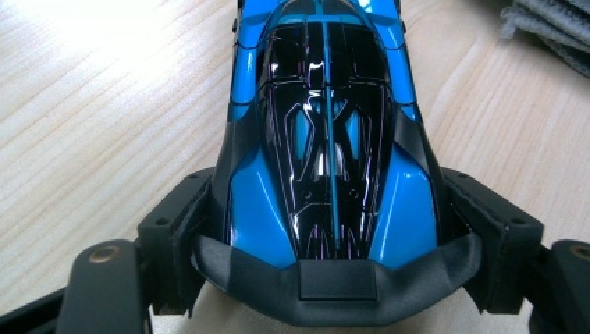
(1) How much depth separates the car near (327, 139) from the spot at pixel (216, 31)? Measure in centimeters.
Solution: Depth difference is 7.4 centimeters.
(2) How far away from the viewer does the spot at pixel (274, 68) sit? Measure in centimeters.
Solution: Its depth is about 8.5 centimeters.
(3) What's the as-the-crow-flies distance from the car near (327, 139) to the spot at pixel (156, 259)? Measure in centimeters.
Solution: My estimate is 4.7 centimeters.
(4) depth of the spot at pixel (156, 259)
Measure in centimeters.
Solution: Estimated at 6.4 centimeters.
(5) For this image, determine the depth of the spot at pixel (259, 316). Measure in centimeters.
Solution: Depth: 9.4 centimeters.
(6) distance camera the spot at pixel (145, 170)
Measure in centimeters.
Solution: It's roughly 11.6 centimeters from the lens.
